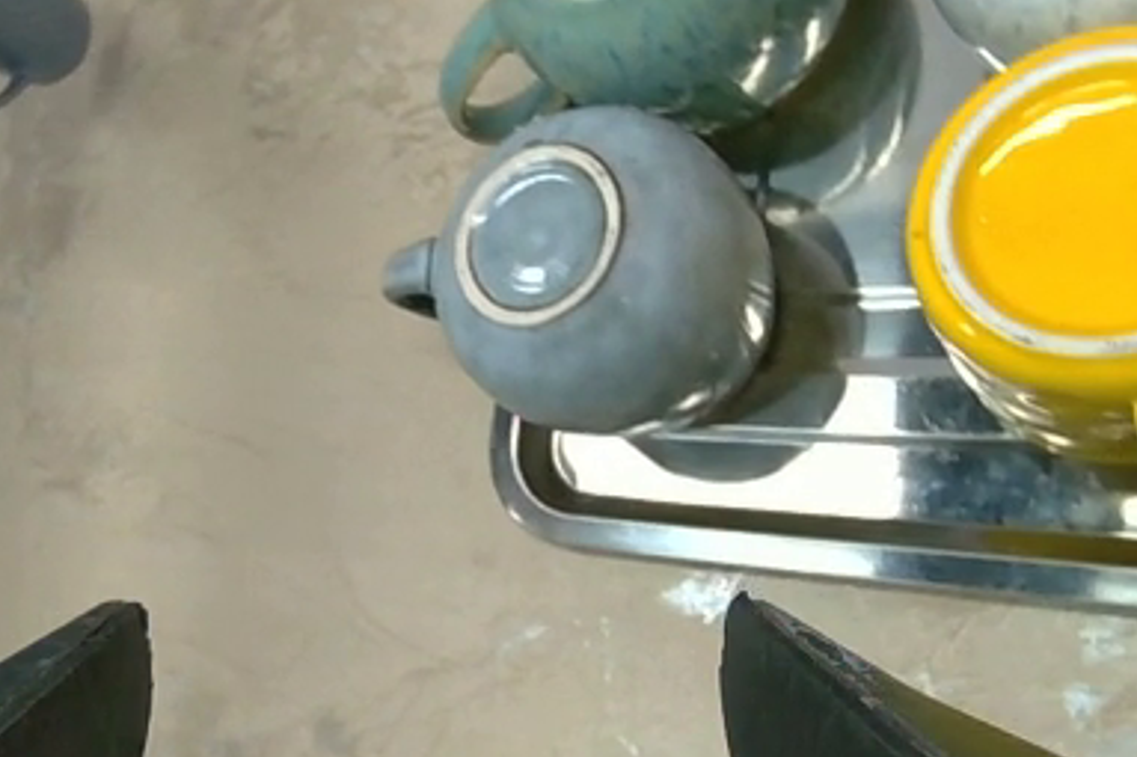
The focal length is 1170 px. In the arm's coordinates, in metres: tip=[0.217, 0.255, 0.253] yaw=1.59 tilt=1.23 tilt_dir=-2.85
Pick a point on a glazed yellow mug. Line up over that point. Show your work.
Glazed yellow mug: pixel (1126, 206)
Where the gripper would land: (940, 720)
Gap right in the picture ≈ 0.072 m
Gap up in the picture ≈ 0.098 m
Picture right, in the arm's axes = (cos(yaw), sin(yaw)) = (cos(1.59), sin(1.59)) = (-0.019, 1.000)
Picture up, in the arm's axes = (-sin(yaw), cos(yaw)) = (-1.000, -0.019)
Move = gap right · picture right + gap up · picture up = 0.072 · (-0.019, 1.000) + 0.098 · (-1.000, -0.019) = (-0.099, 0.070) m
Goal = tip + move = (0.217, 0.255) + (-0.099, 0.070) = (0.118, 0.325) m
Distance to move = √((-0.099)² + 0.070²) = 0.121 m
Lined up before the move (within 0.02 m)? 0.121 ≥ 0.02, so no
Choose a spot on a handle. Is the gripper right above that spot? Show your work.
Handle: pixel (482, 43)
Where the gripper would land: (940, 720)
Gap right in the picture ≈ -0.096 m
Gap up in the picture ≈ 0.215 m
Picture right, in the arm's axes = (cos(yaw), sin(yaw)) = (cos(1.59), sin(1.59)) = (-0.019, 1.000)
Picture up, in the arm's axes = (-sin(yaw), cos(yaw)) = (-1.000, -0.019)
Move = gap right · picture right + gap up · picture up = -0.096 · (-0.019, 1.000) + 0.215 · (-1.000, -0.019) = (-0.213, -0.100) m
Goal = tip + move = (0.217, 0.255) + (-0.213, -0.100) = (0.004, 0.155) m
Distance to move = √((-0.213)² + (-0.100)²) = 0.235 m
Lined up (within 0.02 m)? 0.235 ≥ 0.02, so no
